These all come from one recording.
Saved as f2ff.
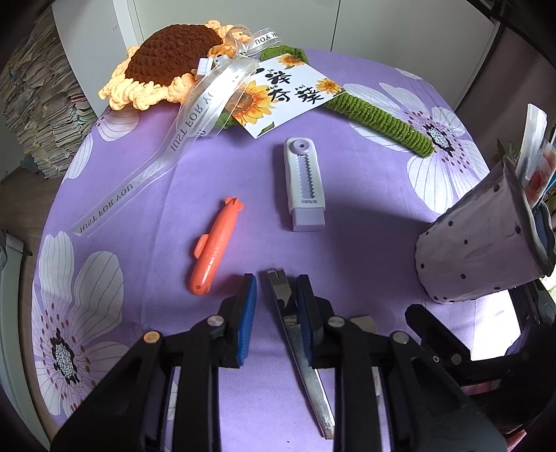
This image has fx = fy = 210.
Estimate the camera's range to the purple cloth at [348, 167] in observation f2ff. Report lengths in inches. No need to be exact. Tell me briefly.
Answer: The depth is 7 inches.
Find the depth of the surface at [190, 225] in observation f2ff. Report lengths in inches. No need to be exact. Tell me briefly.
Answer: Close to 6 inches.
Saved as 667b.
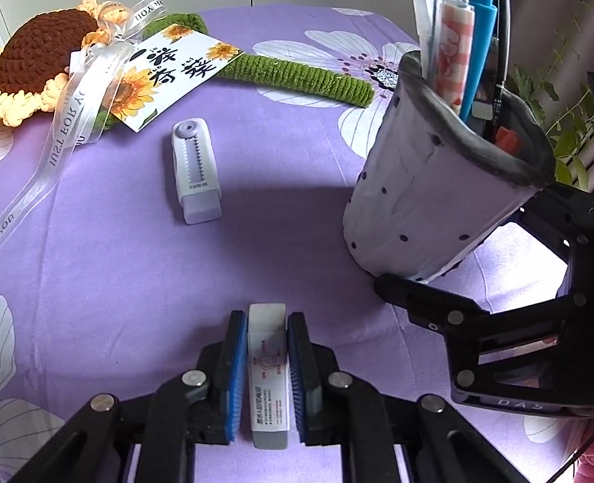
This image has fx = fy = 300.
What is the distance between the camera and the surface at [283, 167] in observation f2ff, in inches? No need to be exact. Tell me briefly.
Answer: It's 7 inches away.
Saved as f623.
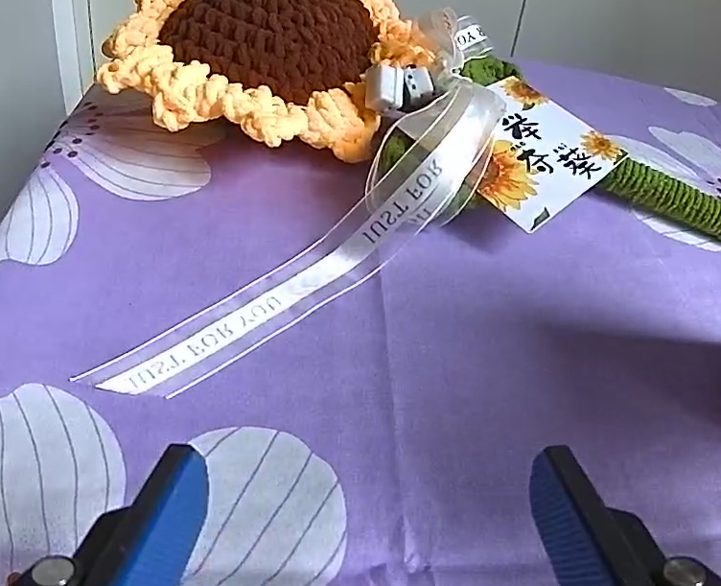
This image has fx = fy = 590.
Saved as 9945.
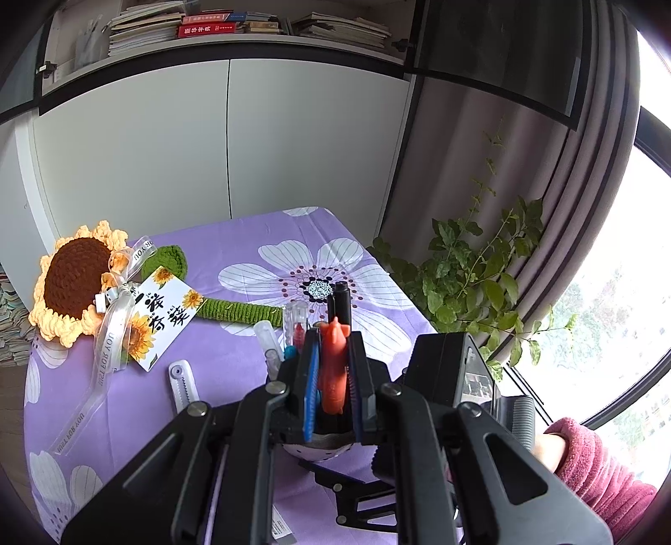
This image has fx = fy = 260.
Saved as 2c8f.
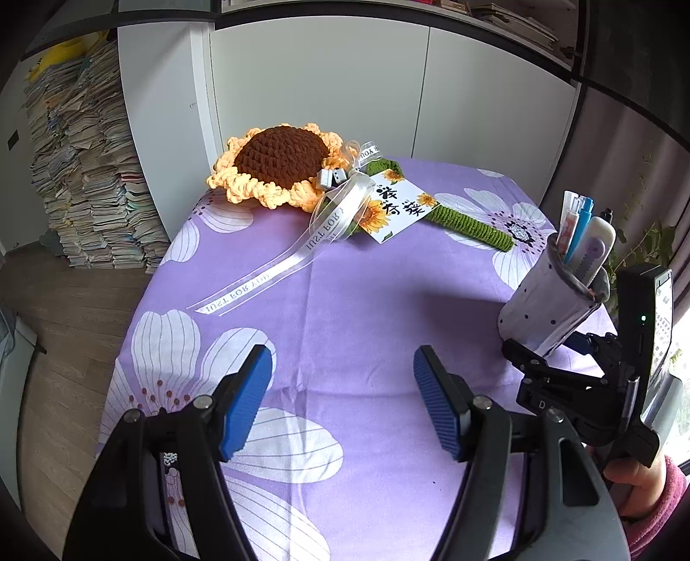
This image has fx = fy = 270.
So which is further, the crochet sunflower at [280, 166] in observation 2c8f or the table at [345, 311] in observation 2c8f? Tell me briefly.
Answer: That's the crochet sunflower.
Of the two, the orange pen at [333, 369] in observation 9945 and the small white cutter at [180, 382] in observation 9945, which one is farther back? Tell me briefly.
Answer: I'd go with the small white cutter.
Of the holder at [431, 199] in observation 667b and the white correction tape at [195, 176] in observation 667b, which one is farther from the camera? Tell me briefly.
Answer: The white correction tape is deeper.
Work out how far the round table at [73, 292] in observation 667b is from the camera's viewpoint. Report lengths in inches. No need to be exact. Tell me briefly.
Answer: Roughly 5 inches.
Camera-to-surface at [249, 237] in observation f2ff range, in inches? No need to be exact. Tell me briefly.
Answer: Depth: 6 inches.
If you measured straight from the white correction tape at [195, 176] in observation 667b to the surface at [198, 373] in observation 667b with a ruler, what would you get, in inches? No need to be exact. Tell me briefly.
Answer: I'd say 5 inches.
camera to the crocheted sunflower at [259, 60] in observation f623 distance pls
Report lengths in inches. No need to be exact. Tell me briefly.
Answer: I'd say 12 inches.
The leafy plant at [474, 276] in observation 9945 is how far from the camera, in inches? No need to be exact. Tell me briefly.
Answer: That's 21 inches.
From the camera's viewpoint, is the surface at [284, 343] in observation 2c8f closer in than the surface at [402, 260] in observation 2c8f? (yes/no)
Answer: yes
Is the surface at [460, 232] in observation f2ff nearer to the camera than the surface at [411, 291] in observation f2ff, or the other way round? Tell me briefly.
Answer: I'd say the surface at [460, 232] in observation f2ff.
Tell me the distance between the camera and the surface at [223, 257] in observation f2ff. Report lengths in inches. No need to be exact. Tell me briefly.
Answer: About 5 inches.
